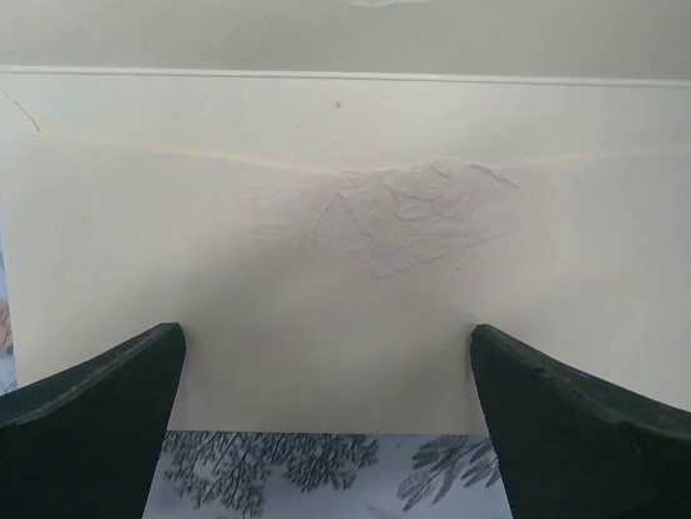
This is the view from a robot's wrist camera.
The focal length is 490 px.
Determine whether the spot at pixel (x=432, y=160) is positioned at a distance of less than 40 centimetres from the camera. Yes
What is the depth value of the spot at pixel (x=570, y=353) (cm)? About 15.4 centimetres
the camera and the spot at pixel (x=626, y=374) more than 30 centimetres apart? No
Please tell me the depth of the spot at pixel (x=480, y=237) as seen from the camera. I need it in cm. About 14.7 centimetres
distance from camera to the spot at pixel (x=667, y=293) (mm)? About 151 millimetres
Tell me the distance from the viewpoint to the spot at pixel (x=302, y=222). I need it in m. About 0.144 metres
